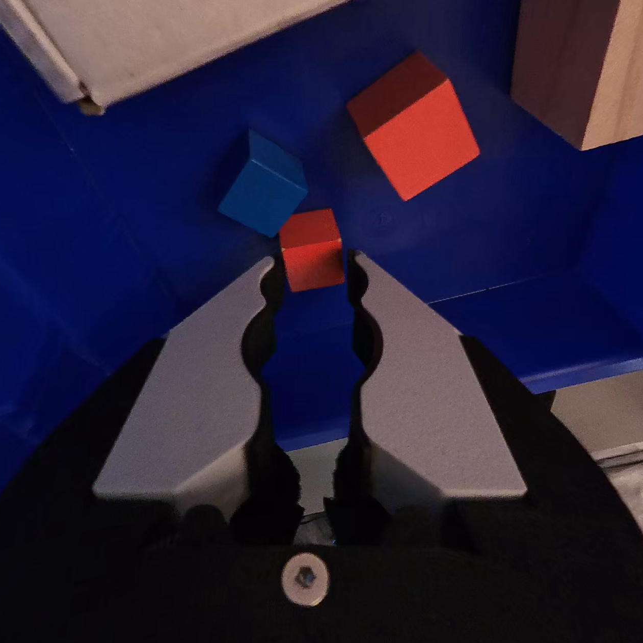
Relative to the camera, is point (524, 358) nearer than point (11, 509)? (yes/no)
No.

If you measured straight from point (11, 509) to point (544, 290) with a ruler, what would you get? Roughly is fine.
About 20cm apart.

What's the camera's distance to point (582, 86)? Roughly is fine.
Depth: 10cm.

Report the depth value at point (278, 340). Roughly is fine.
Point (278, 340) sits about 20cm away.

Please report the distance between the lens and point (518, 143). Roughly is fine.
Somewhere near 14cm.

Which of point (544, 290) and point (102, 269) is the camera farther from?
It's point (544, 290).

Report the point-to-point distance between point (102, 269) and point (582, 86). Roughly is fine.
About 14cm, straight-line.

